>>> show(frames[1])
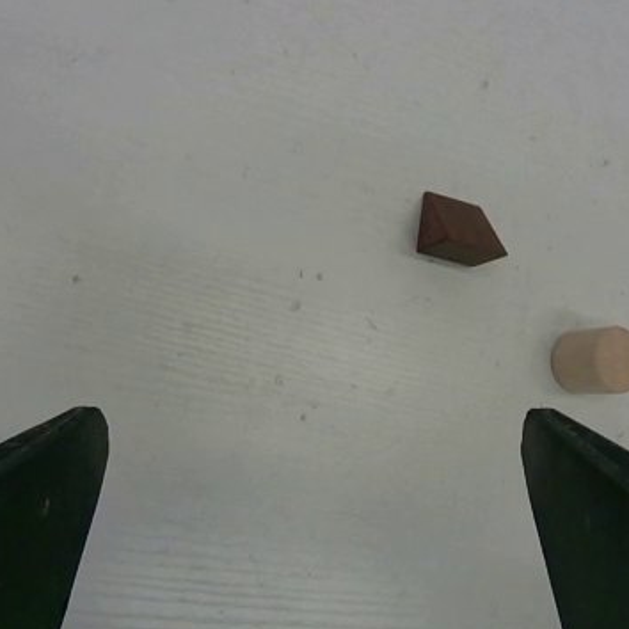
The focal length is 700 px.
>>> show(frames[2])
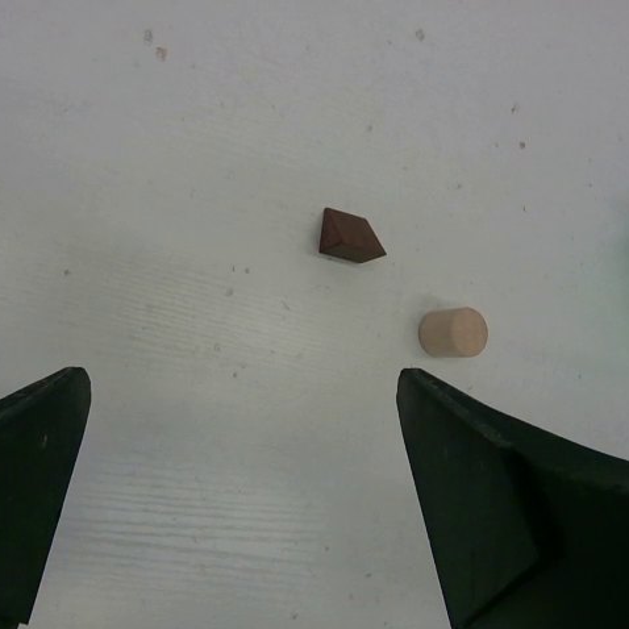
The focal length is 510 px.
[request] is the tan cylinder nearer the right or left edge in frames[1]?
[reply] Right.
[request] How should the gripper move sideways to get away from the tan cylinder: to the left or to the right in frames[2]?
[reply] Left.
